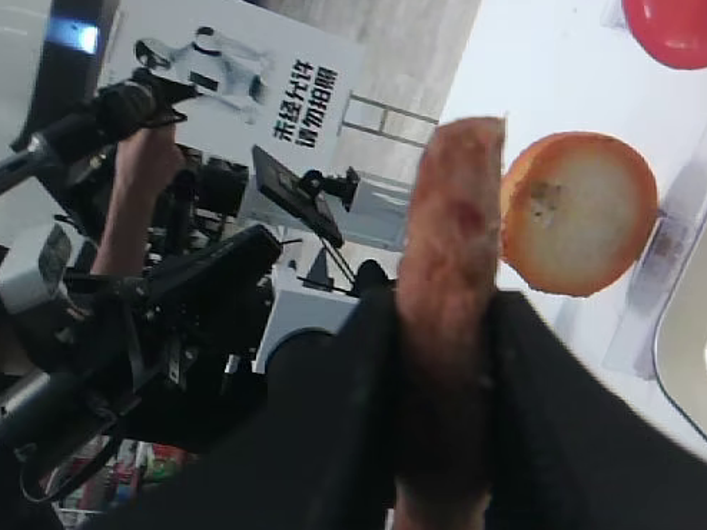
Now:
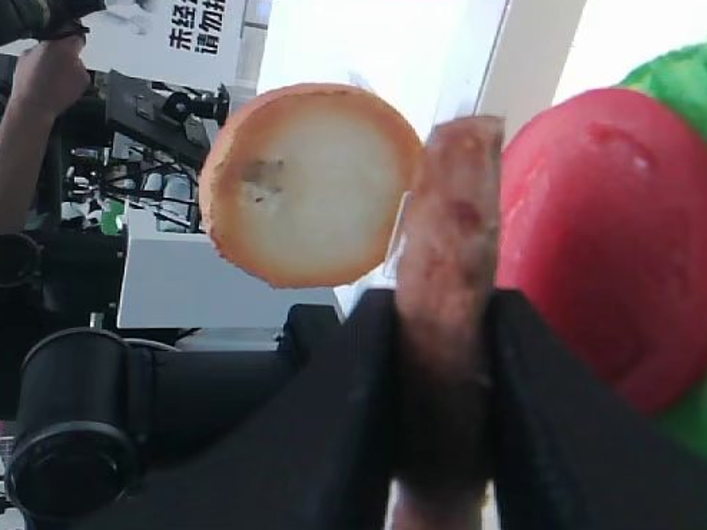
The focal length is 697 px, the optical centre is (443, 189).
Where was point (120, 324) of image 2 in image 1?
[258, 366]
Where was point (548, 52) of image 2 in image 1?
out of view
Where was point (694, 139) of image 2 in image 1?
out of view
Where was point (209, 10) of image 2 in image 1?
[313, 108]
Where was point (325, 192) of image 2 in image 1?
[583, 216]
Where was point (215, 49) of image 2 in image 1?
[313, 143]
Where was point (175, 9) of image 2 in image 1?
[283, 104]
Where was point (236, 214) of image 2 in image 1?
[521, 223]
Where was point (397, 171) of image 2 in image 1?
[636, 207]
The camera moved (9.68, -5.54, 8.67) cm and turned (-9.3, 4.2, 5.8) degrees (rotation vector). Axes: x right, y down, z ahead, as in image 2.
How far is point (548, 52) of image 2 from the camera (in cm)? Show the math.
Match in image 1: out of view, so can't triangulate
Estimated depth ~ 24.2 cm
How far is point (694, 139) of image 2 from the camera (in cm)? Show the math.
Match in image 1: out of view, so can't triangulate
Estimated depth ~ 15.0 cm
